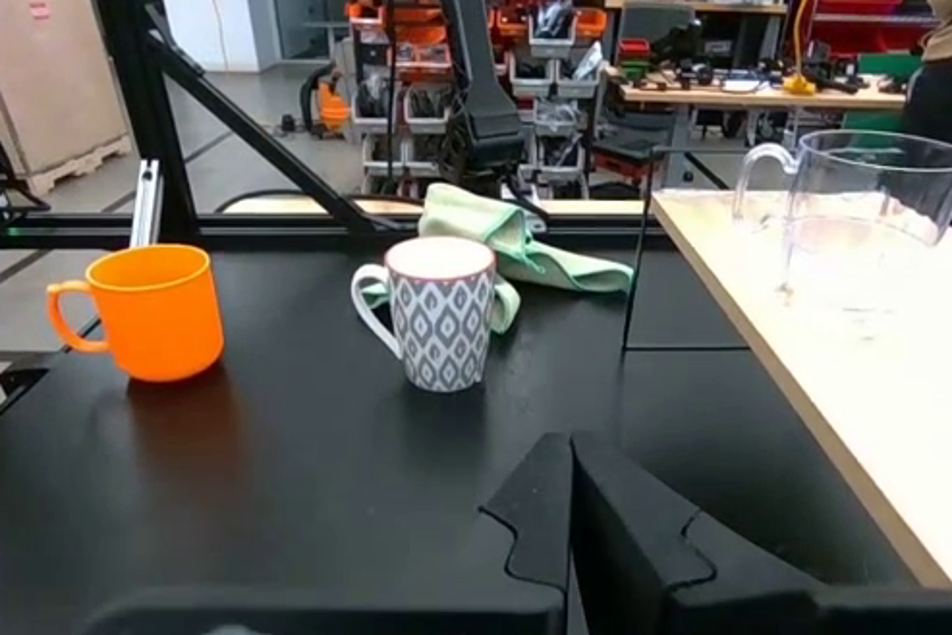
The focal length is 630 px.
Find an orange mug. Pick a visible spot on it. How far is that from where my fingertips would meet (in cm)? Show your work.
Where the fingertips would meet: at (562, 458), depth ≈ 10.9 cm
Orange mug: at (155, 307), depth ≈ 46.3 cm
Ahead = object depth - fingertip depth = 46.3 - 10.9 = 35.4 cm
Right of the fingertips ≈ -26.9 cm
Down from the fingertips ≈ -5.2 cm
Distance = √(ahead² + right² + down²) = √(35.4² + (-26.9)² + (-5.2)²) = 44.8 cm
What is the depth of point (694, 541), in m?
0.07
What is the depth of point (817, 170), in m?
0.28
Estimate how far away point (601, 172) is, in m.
3.48
